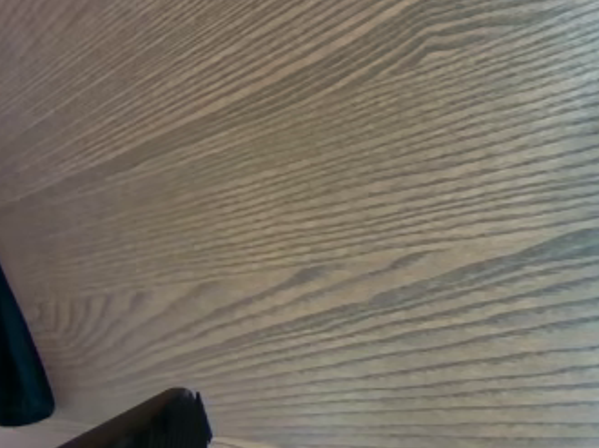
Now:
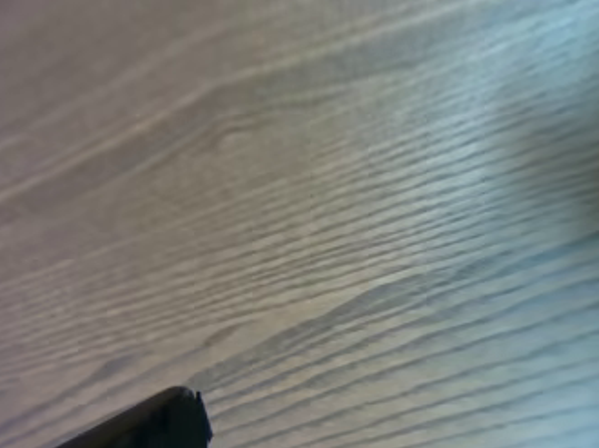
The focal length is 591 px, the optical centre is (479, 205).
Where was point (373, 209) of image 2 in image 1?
[582, 144]
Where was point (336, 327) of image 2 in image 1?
[526, 267]
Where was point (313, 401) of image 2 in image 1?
[493, 338]
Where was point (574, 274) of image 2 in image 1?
out of view
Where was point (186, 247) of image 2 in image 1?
[380, 167]
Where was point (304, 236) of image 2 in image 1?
[501, 168]
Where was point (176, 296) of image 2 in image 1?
[368, 215]
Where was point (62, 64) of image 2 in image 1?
out of view
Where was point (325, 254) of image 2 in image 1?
[523, 189]
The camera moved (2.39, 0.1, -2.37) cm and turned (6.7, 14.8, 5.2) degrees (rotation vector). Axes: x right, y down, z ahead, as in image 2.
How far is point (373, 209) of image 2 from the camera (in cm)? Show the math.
In image 1: (582, 144)
Lens distortion: small
Corrected for the turn = (582, 144) rotated by (-6.7, -14.8, -5.2) degrees = (425, 212)
Shift in x = 425 − 373 = 52 px
Pixels from centre = 425 − 479 = -54 px
Depth = (focal length × move right − pixels from centre × move ahead) ÷ shift = (591 × 2.39 − (-54) × (-2.37)) ÷ 52 = (1412.49 − 127.98) ÷ 52 = 1284.51 ÷ 52 = 24.7 cm
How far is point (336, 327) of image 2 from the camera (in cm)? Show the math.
In image 1: (526, 267)
Lens distortion: small
Corrected for the turn = (526, 267) rotated by (-6.7, -14.8, -5.2) degrees = (380, 342)
Shift in x = 380 − 336 = 44 px
Pixels from centre = 380 − 479 = -99 px
Depth = (focal length × move right − pixels from centre × move ahead) ÷ shift = (591 × 2.39 − (-99) × (-2.37)) ÷ 44 = (1412.49 − 234.63) ÷ 44 = 1177.86 ÷ 44 = 26.8 cm
